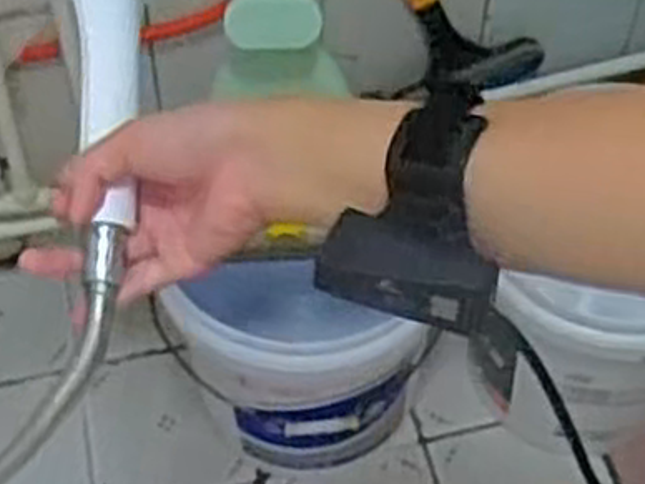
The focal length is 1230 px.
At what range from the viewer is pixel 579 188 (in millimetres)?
483

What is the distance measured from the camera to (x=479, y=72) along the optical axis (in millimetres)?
1431

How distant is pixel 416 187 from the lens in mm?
499

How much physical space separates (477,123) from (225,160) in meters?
0.118

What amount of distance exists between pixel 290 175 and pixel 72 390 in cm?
15.8

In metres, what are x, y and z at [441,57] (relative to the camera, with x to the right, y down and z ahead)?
(0.135, -0.210, 1.402)

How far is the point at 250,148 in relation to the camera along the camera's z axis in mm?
549

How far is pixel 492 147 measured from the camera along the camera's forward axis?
49.5cm

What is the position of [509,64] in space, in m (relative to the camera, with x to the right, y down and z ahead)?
(0.217, -0.207, 1.438)

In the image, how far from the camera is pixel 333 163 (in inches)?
20.78

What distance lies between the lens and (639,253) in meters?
0.477

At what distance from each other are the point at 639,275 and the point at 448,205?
7.8 centimetres

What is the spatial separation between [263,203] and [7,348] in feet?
3.355

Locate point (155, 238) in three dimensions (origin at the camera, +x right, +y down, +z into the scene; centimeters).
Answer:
(-8.1, -0.2, 59.9)

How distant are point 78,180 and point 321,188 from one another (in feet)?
0.411

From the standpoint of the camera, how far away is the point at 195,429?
4.779 ft

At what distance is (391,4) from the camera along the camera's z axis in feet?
4.383
